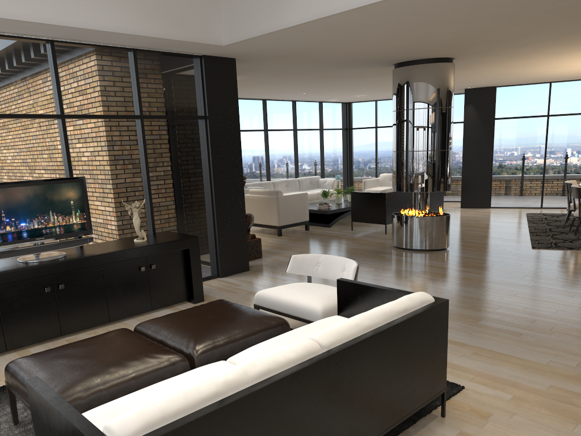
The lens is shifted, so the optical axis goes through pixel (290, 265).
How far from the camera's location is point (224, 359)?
3.23 meters

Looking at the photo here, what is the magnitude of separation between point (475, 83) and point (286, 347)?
9.97 metres

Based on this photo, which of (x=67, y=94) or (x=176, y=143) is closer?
(x=67, y=94)

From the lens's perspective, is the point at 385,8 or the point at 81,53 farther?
the point at 81,53

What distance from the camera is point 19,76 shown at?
4712mm

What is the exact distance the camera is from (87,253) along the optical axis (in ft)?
15.6

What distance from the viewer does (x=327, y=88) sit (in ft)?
33.4

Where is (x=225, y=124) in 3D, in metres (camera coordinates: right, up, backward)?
(-0.82, 1.78, -6.28)

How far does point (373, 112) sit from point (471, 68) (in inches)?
220

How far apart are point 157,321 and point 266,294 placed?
103 cm

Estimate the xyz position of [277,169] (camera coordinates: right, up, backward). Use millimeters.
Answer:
(-331, 2395, -12431)

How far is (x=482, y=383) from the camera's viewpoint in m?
3.44

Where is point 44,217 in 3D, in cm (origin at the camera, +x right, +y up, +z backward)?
(-225, 45, -458)

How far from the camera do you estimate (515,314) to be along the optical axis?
475cm

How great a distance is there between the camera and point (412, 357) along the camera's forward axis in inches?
106

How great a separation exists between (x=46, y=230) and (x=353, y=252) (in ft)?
14.8

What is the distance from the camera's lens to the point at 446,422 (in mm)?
2995

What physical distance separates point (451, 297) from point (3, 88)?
4.85 meters

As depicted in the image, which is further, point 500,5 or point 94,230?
point 94,230

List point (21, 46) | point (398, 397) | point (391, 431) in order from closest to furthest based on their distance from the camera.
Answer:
point (398, 397) → point (391, 431) → point (21, 46)

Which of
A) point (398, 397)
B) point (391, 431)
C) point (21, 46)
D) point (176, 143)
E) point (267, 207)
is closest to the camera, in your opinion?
point (398, 397)

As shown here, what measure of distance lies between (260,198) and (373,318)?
23.9 feet

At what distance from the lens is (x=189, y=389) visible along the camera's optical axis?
1820 mm
